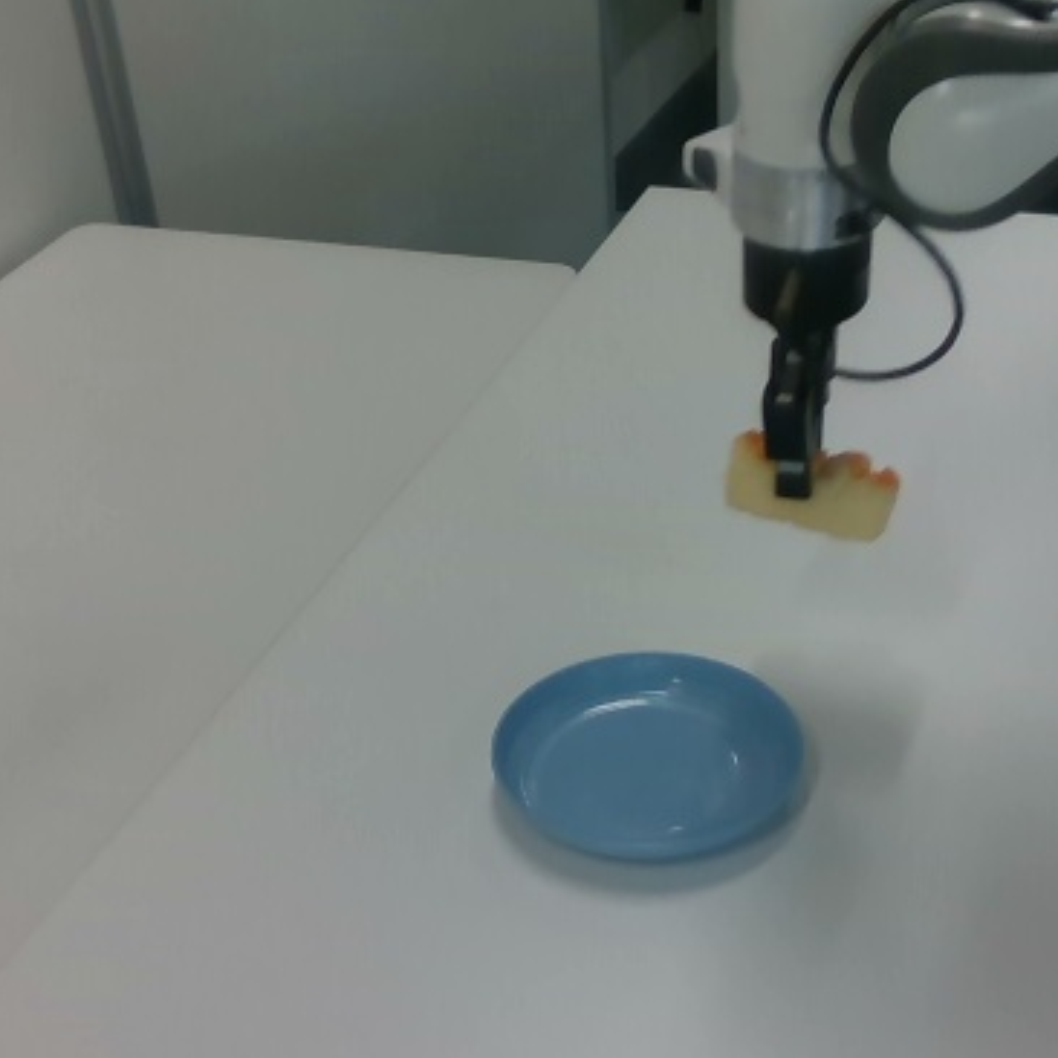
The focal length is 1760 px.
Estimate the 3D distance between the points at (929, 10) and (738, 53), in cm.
10.9
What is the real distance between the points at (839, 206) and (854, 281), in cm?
5.7
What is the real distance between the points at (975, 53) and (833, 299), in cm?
20.9
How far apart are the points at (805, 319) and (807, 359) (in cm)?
2.6
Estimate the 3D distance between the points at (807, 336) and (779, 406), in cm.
4.3
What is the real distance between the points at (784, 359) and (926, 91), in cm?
23.2
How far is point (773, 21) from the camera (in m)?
0.901
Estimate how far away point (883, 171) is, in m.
0.855
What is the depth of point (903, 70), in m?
0.832
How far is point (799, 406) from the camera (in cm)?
101.8
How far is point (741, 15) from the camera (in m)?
0.916
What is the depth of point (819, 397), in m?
1.058
